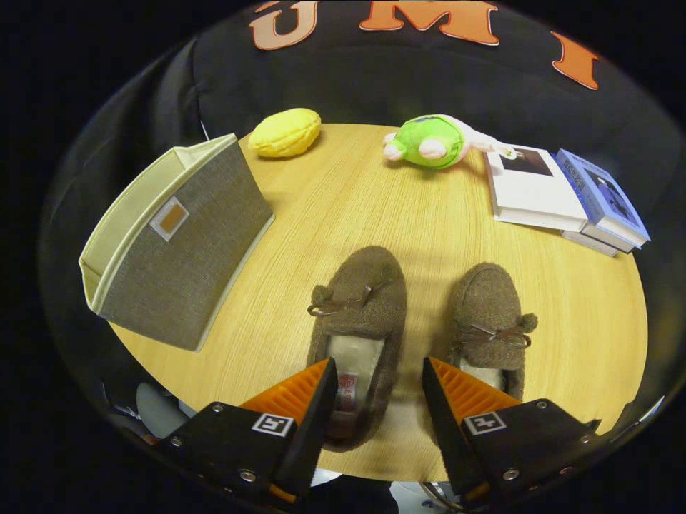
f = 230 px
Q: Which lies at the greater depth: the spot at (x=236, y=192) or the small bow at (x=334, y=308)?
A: spot at (x=236, y=192)
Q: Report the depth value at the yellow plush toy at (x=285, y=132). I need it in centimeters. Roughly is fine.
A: 40
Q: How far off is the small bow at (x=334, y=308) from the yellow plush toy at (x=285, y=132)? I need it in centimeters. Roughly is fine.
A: 41
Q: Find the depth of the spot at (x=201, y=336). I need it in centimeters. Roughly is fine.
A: 26
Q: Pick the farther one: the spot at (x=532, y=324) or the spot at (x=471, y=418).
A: spot at (x=532, y=324)
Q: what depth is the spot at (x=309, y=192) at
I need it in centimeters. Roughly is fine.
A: 40
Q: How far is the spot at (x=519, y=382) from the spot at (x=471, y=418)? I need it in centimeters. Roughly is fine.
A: 13
